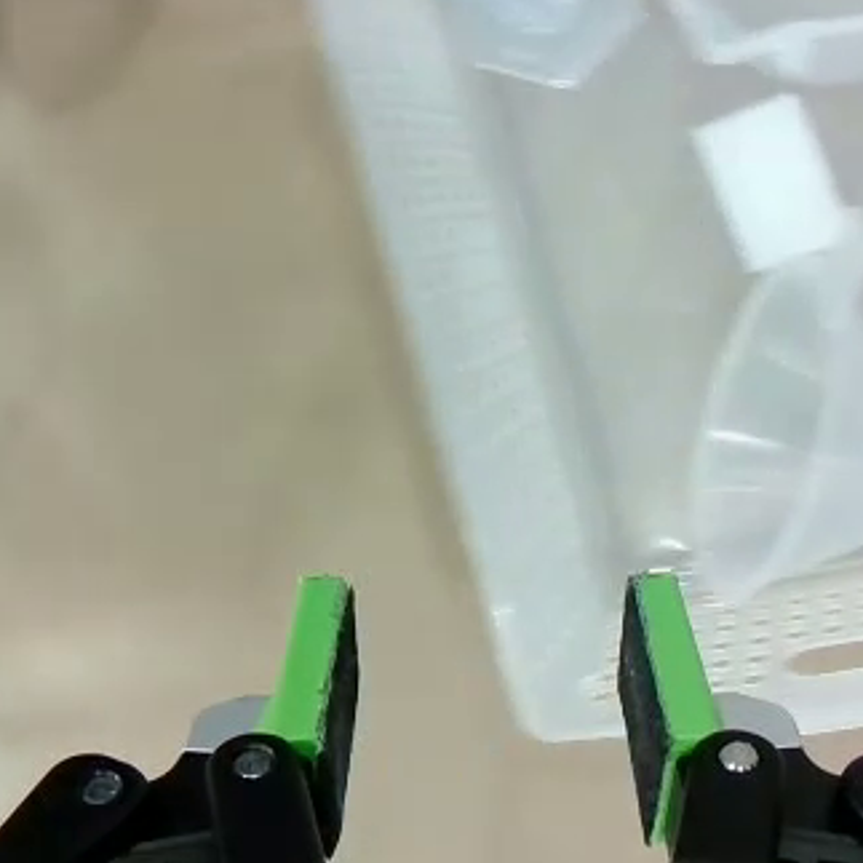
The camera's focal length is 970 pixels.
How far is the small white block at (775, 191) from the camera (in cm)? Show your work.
Actual size ≈ 5.1 cm
Edges: (745, 111), (800, 256)
Apparent size = √((800 − 745)² + (256 − 111)²) = 155 px
Distance from the camera = focal length × actual size / apparent size = 970 × 5.1 / 155 = 31.9 cm
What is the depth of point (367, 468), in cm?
37.4
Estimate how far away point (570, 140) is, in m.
0.322
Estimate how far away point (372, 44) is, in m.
0.278
